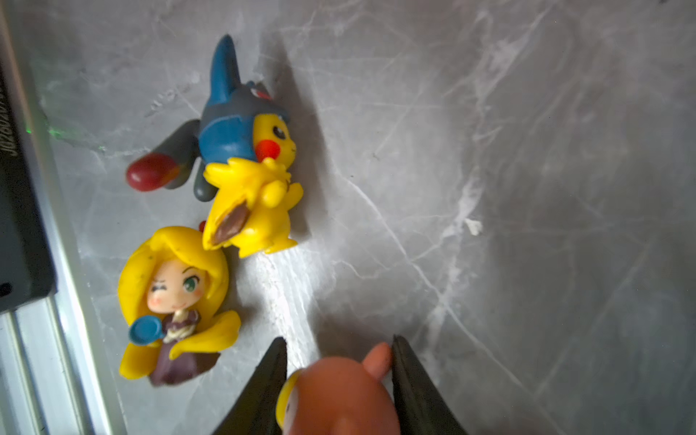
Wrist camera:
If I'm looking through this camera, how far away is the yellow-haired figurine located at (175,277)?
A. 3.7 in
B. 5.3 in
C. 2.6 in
A
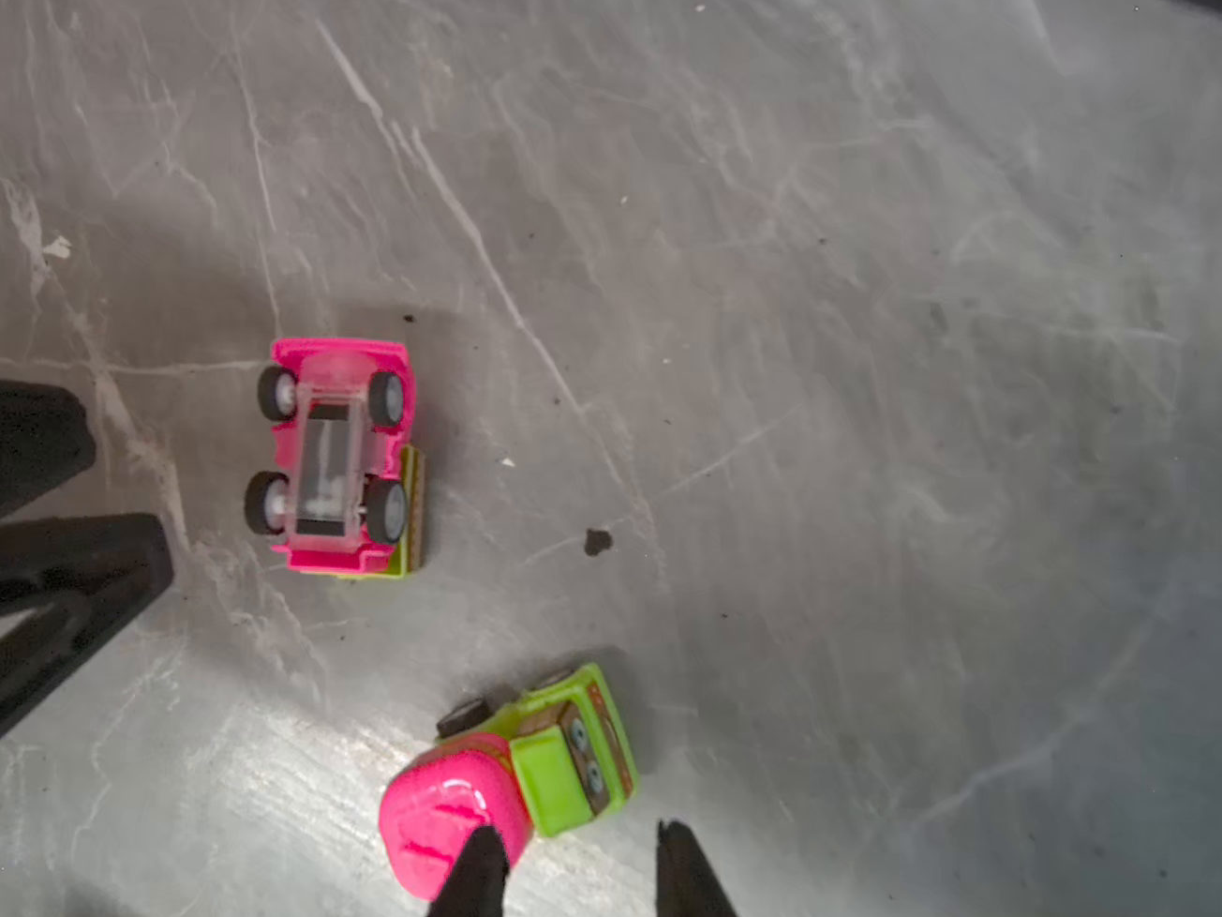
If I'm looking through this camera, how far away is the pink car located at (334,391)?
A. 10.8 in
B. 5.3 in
B
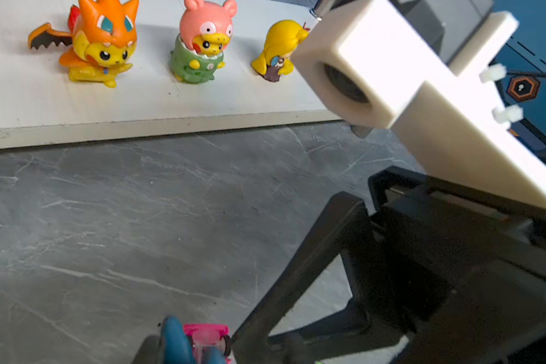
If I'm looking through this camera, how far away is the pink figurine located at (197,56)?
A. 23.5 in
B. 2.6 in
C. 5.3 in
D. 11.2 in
D
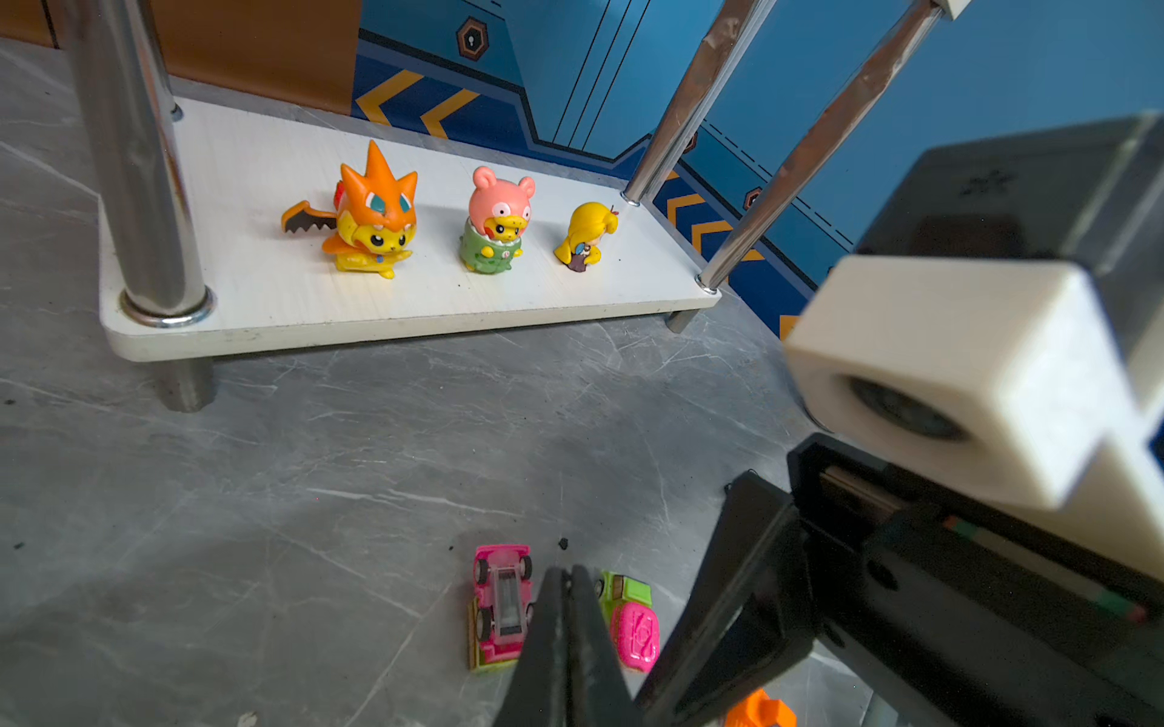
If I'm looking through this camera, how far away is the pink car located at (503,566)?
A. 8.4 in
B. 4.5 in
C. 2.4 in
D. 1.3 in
A
